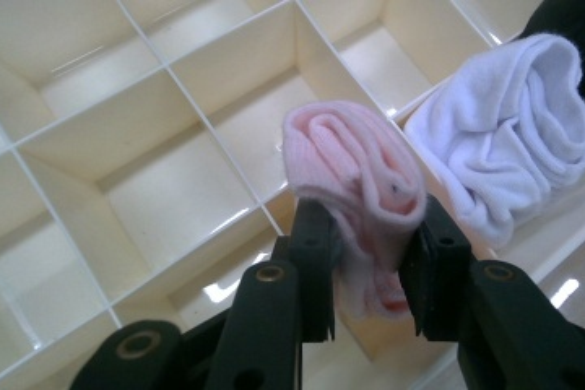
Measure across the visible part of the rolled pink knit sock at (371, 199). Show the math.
Physical size: about 2.5 cm
Opposite edges: (334, 219), (423, 174)
Apparent size = sqrt((423 - 334)^2 + (219 - 174)^2) = 100 px
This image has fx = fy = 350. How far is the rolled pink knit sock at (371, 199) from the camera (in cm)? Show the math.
Distance = focal length * physical size / apparent size = 350 * 2.5 / 100 = 8.8 cm
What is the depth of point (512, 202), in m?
0.12
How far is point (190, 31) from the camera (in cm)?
18.3
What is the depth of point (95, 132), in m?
0.13
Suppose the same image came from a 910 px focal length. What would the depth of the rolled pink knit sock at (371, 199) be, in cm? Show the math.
Distance = focal length * physical size / apparent size = 910 * 2.5 / 100 = 22.8 cm
